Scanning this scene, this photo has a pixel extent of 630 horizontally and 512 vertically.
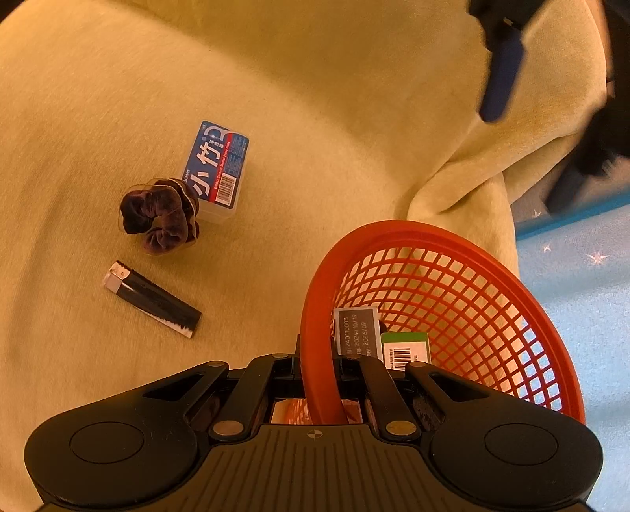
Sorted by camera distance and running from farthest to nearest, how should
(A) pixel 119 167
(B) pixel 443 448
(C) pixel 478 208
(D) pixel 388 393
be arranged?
1. (C) pixel 478 208
2. (A) pixel 119 167
3. (D) pixel 388 393
4. (B) pixel 443 448

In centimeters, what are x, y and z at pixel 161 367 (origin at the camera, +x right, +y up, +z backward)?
(-10.6, -7.1, -14.5)

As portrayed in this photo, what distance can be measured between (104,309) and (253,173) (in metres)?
0.176

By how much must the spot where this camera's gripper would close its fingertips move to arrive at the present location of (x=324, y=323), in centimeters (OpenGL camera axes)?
(0.5, 1.4, 2.8)

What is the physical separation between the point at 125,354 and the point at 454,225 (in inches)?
16.60

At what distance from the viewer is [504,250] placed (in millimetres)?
262

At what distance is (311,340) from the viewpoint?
9.6cm

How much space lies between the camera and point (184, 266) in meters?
0.174

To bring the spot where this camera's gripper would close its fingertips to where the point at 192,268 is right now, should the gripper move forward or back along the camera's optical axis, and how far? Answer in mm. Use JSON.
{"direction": "forward", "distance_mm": 47}

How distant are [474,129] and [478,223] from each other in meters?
0.140

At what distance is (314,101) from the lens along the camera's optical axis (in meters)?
0.286

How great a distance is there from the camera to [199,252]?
0.599ft

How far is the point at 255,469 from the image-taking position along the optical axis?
40mm

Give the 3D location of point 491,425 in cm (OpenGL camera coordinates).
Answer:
(5.1, -4.4, -4.5)

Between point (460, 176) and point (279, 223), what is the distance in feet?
0.934

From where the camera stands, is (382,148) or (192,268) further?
(382,148)

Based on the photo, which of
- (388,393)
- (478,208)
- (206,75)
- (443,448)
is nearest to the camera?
(443,448)

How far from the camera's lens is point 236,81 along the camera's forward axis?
22.7 cm

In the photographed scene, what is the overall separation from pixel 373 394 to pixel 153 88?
0.299 m

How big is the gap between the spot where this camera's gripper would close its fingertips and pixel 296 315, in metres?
0.096

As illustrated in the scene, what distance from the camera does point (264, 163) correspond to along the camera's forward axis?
0.231m

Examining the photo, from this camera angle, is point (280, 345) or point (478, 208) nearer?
point (280, 345)

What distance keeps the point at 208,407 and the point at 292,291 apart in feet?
0.531

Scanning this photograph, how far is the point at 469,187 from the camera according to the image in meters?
0.304

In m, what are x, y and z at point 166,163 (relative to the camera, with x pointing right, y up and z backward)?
(-0.119, 0.088, -0.171)

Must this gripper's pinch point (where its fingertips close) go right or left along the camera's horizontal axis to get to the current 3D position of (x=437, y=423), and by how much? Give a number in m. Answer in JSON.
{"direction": "right", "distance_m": 0.037}

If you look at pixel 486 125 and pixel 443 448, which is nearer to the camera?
pixel 443 448
